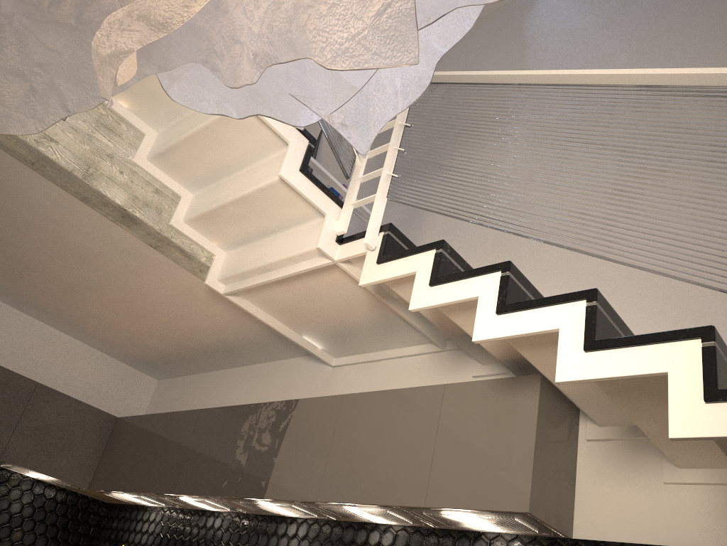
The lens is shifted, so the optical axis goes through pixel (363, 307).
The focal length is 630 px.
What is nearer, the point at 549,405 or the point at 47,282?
the point at 549,405

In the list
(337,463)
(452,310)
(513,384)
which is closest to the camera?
(452,310)

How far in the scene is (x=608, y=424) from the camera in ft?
8.11

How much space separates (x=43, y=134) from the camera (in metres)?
2.72

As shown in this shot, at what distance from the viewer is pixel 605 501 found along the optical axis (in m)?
2.38

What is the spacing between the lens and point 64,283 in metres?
3.88

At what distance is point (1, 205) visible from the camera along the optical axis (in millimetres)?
3201

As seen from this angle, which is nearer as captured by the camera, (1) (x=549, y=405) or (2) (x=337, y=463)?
(1) (x=549, y=405)

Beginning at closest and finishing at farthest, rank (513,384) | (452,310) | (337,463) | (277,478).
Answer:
1. (452,310)
2. (513,384)
3. (337,463)
4. (277,478)

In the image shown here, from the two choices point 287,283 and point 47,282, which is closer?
point 287,283

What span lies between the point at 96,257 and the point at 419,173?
6.43 ft

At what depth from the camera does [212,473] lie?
3.46 meters

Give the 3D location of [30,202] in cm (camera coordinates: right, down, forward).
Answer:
(-164, -52, 310)

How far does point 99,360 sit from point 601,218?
4135 mm

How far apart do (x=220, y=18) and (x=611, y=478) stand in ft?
7.43

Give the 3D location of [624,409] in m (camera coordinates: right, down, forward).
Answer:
(0.79, 0.31, 1.91)

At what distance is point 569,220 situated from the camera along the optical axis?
75.6 inches

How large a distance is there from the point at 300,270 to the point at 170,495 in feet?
5.61

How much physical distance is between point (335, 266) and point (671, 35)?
224 cm

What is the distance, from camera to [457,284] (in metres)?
2.17

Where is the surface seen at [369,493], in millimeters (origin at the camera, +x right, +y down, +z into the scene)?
(26, 790, 2671)

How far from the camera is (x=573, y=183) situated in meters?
1.98

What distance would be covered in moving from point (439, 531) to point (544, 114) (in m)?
1.78
